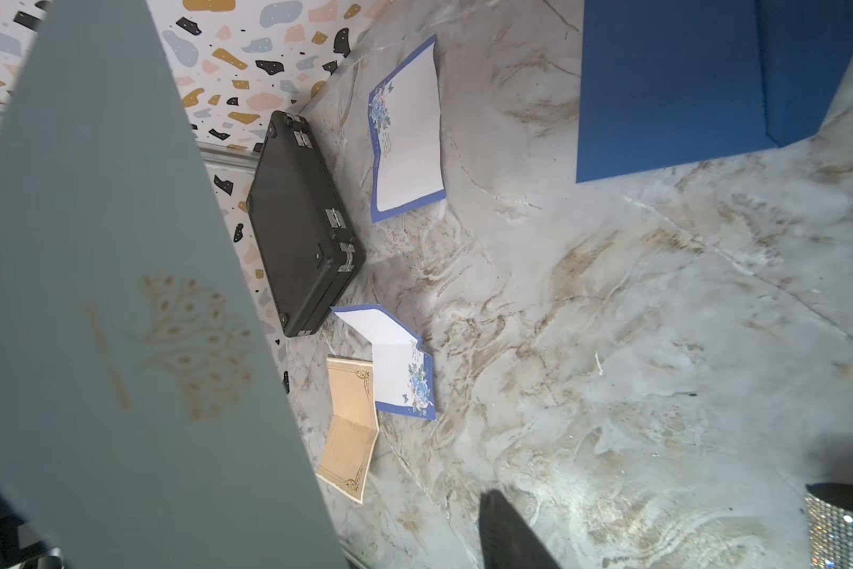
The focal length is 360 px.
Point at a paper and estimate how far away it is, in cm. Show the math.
Location: (404, 107)
Opposite edges: (399, 65), (409, 210)
Apparent size = √((409 − 399)² + (210 − 65)²) = 145 px
Actual size ≈ 16.7 cm
Distance = focal length × actual size / apparent size = 360 × 16.7 / 145 = 41.5 cm
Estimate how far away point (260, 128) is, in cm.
71.4
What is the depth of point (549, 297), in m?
0.307
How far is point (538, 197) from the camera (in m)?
0.310
